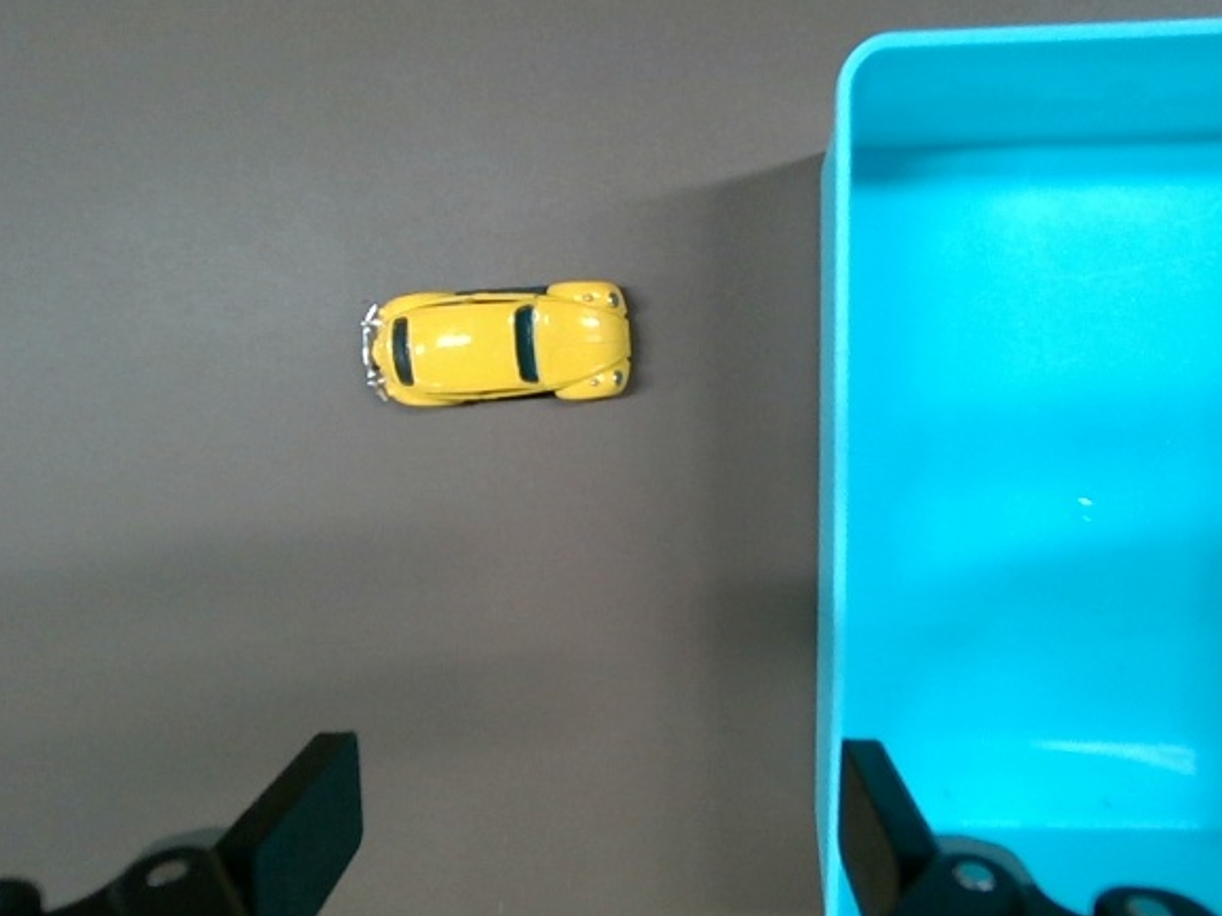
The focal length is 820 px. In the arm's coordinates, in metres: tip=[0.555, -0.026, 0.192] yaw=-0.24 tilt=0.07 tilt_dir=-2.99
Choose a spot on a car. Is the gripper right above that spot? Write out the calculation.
Car: at (499, 349)
Going straight down, the gripper lands at: (661, 530)
Error right in the picture ≈ -0.061 m
Error up in the picture ≈ 0.080 m
Picture right, in the arm's axes = (cos(yaw), sin(yaw)) = (cos(-0.24), sin(-0.24)) = (0.971, -0.238)
Picture up, in the arm's axes = (-sin(yaw), cos(yaw)) = (0.238, 0.971)
Move = error right × picture right + error up × picture up = -0.061 × (0.971, -0.238) + 0.080 × (0.238, 0.971) = (-0.040, 0.092) m
New position = tip + move = (0.555, -0.026) + (-0.040, 0.092) = (0.515, 0.066) m
Length of the move = √((-0.040)² + 0.092²) = 0.100 m
Lined up (within 0.02 m)? 0.100 ≥ 0.02, so no
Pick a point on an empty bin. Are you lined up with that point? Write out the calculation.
Empty bin: at (1079, 480)
Going straight down, the gripper lands at: (661, 530)
Error right in the picture ≈ 0.178 m
Error up in the picture ≈ 0.022 m
Picture right, in the arm's axes = (cos(yaw), sin(yaw)) = (cos(-0.24), sin(-0.24)) = (0.971, -0.238)
Picture up, in the arm's axes = (-sin(yaw), cos(yaw)) = (0.238, 0.971)
Move = error right × picture right + error up × picture up = 0.178 × (0.971, -0.238) + 0.022 × (0.238, 0.971) = (0.178, -0.021) m
New position = tip + move = (0.555, -0.026) + (0.178, -0.021) = (0.733, -0.047) m
Length of the move = √(0.178² + (-0.021)²) = 0.179 m
Lined up (within 0.02 m)? 0.179 ≥ 0.02, so no
